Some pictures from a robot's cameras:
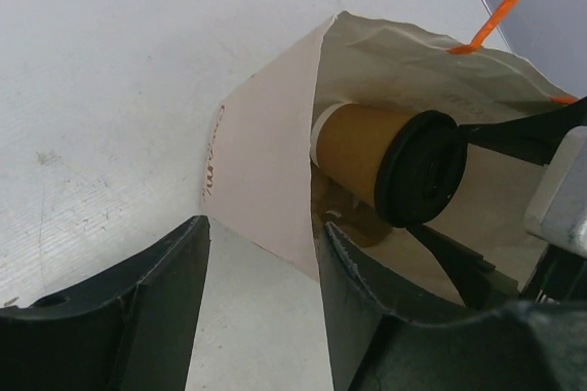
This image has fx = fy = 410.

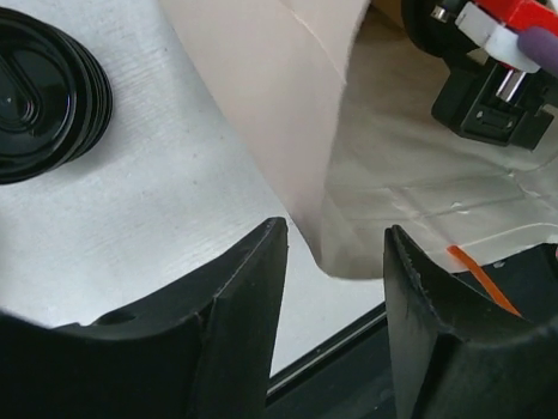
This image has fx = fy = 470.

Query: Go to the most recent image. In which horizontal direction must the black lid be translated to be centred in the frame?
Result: right
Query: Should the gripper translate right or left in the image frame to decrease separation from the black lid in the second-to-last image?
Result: right
